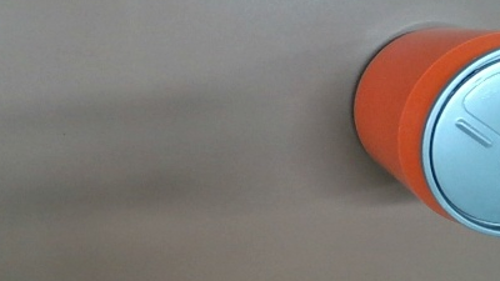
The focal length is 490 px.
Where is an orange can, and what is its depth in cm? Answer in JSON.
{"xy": [483, 119], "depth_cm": 39.1}
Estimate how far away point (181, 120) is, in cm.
61.1
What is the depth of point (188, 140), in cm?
61.7
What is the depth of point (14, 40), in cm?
59.8
